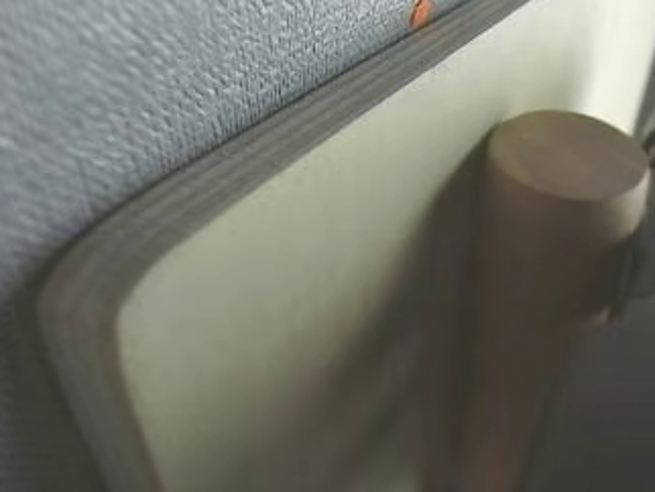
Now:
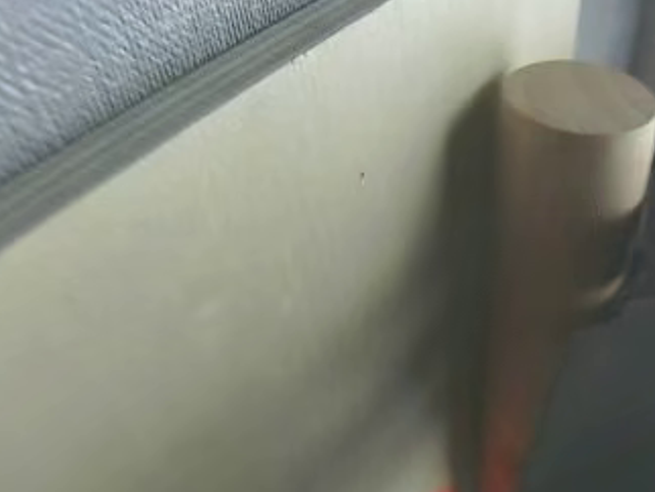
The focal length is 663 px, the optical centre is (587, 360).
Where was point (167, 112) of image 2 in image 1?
out of view
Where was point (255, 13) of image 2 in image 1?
out of view
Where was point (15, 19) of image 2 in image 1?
out of view
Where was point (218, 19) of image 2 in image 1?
out of view
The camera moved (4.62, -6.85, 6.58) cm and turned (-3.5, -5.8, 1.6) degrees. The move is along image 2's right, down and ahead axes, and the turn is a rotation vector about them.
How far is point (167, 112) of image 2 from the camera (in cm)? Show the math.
In image 1: out of view, so can't triangulate
Depth by eye ≈ 5.7 cm
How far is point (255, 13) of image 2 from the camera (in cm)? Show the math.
In image 1: out of view, so can't triangulate
Depth by eye ≈ 6.6 cm
